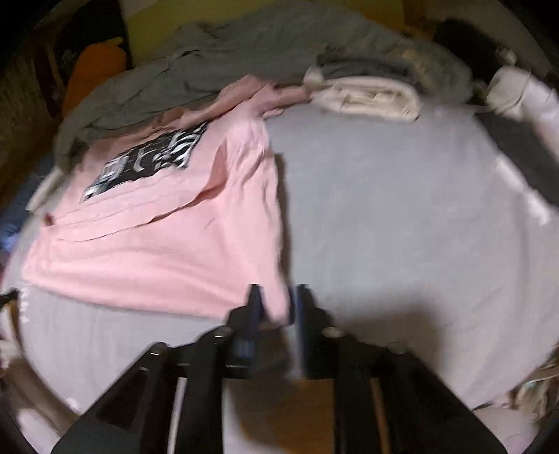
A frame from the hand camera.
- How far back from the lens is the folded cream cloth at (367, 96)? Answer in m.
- 0.236 meters.
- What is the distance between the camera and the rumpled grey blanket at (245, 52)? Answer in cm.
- 39.6 centimeters.
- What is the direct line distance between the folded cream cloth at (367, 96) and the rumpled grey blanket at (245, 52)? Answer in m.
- 0.379 meters.
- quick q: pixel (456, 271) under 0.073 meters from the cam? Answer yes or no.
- No.
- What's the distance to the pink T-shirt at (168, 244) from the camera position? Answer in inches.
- 6.4 inches.
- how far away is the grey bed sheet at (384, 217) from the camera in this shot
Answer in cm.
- 14.9 centimeters.
